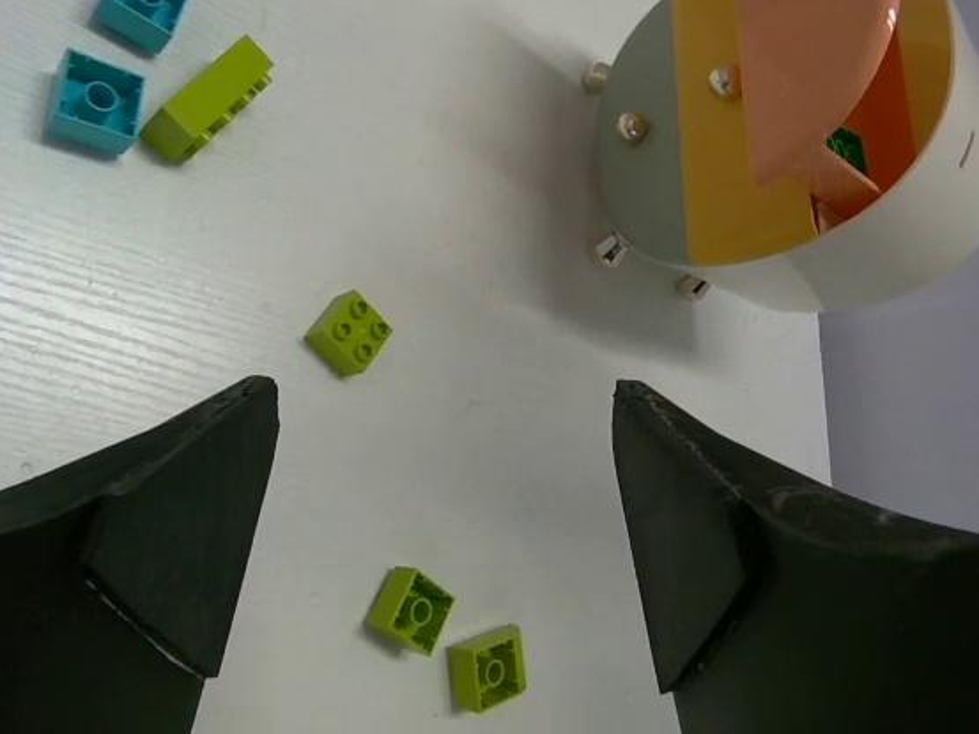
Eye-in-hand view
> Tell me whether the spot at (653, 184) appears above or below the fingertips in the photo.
above
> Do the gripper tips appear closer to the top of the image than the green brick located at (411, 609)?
yes
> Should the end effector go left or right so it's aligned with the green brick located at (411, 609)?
left
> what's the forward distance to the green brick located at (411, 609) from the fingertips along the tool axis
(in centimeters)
around 2.5 centimeters
